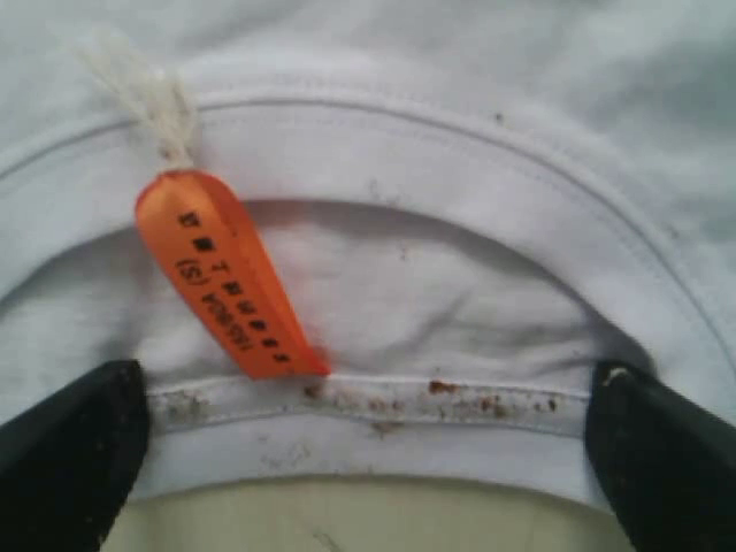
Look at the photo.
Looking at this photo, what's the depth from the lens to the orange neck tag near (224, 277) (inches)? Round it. 4
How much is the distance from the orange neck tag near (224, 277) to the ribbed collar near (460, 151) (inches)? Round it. 2
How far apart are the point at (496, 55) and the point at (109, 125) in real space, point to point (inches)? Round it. 3
